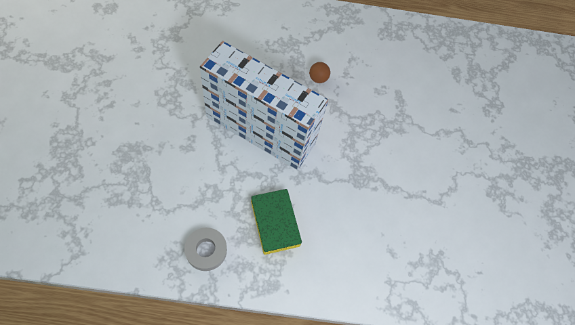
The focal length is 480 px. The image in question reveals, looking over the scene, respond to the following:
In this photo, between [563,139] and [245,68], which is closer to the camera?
[245,68]

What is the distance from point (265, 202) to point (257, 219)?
0.04 m

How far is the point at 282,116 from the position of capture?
75.7 cm

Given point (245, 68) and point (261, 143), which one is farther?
point (261, 143)

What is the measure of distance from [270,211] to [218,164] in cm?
13.9

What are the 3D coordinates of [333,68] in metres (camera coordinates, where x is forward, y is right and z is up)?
(0.997, 0.096, 0.197)

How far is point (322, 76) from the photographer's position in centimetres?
94.5

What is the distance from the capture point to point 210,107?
0.88 metres

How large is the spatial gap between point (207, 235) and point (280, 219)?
5.01 inches

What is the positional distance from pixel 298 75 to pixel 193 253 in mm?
424

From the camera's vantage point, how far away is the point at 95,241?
2.626 feet

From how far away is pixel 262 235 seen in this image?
804mm

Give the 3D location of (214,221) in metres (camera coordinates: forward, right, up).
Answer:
(0.833, -0.128, -0.104)

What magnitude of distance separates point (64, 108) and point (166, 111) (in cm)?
19.1

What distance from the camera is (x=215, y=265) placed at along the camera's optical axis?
2.564 feet

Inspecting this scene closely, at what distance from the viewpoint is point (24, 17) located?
38.78 inches

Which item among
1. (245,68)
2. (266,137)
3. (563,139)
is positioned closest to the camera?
(245,68)

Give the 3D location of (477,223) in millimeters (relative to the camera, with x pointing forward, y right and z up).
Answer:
(874, 350, -113)

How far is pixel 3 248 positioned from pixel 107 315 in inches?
25.36

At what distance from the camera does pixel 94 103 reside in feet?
2.99

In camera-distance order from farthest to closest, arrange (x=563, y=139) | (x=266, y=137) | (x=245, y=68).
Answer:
(x=563, y=139) > (x=266, y=137) > (x=245, y=68)

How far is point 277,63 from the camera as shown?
0.99 metres

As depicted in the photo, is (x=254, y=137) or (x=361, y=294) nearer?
(x=361, y=294)
